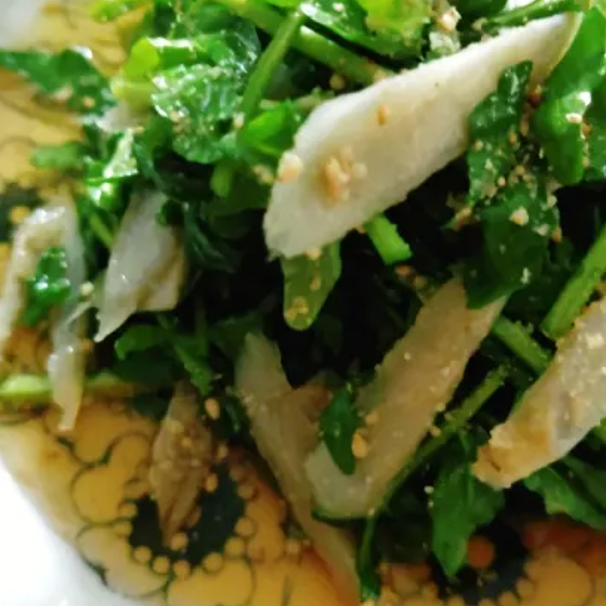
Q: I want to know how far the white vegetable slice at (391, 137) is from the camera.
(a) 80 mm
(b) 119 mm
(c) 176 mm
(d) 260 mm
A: d
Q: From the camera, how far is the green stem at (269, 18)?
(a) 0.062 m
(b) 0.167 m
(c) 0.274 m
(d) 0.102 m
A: c
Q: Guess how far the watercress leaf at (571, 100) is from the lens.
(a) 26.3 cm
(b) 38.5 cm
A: a
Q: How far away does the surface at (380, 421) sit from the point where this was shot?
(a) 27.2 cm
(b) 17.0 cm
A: a
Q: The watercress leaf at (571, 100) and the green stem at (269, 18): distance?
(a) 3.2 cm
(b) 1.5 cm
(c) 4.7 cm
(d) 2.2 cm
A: c
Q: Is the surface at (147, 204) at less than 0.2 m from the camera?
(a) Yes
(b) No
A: b
